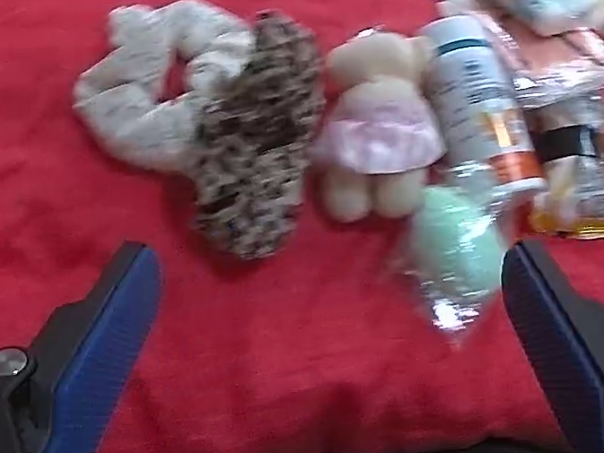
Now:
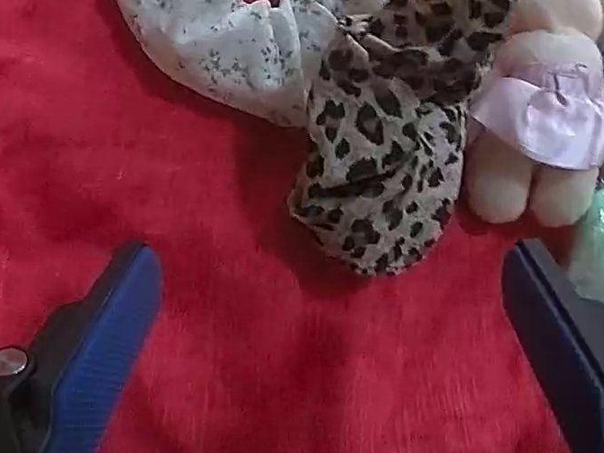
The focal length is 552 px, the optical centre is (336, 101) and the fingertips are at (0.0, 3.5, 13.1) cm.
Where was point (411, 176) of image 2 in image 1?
[253, 192]
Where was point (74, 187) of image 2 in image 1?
[70, 233]
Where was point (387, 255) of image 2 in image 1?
[253, 244]
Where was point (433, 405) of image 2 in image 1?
[312, 348]
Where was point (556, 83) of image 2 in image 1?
[375, 117]
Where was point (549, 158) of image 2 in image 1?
[369, 169]
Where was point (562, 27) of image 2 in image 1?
[379, 77]
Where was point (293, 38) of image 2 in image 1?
[186, 121]
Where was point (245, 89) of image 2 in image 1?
[160, 157]
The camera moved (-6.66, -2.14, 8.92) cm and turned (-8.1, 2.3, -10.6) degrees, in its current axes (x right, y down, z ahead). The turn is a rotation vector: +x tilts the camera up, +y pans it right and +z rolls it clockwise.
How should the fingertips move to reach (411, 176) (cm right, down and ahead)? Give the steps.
Same point in image 1: (253, 192)
Lens distortion: small
Corrected for the turn = (253, 192) rotated by (8.1, -2.3, 10.6) degrees = (223, 95)
Parallax in x = 223 − 411 = -188 px
Pixels from centre = 223 − 336 = -113 px
Depth = (focal length × move right − pixels from centre × move ahead) ÷ parallax = (552 × (-6.66) − (-113) × 8.92) ÷ (-188) = (-3676.32 − (-1007.96)) ÷ (-188) = -2668.36 ÷ (-188) = 14.2 cm
Right of the camera = (x − centre x) × depth ÷ focal length = (411 − 336) × 14.2 ÷ 552 = 1.9 cm
Down from the camera = (y − centre y) × depth ÷ focal length = (176 − 101) × 14.2 ÷ 552 = 1.9 cm
From the fingertips = (right, down, depth) − fingertips = (1.9, 1.9, 14.2) − (0.0, 3.5, 13.1) = (1.9, -1.6, 1.1) cm
Is that point where the fingertips would close? maybe
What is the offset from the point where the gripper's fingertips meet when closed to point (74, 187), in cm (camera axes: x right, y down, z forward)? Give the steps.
Same point in image 1: (70, 233)
Lens distortion: too large to triangulate
Depth ≈ 14.7 cm
Right of the camera ≈ -7.6 cm
Down from the camera ≈ 2.5 cm
From the fingertips = (right, down, depth) − fingertips = (-7.6, 2.5, 14.7) − (0.0, 3.5, 13.1) = (-7.6, -1.0, 1.6) cm
Is that point where the fingertips would close? no
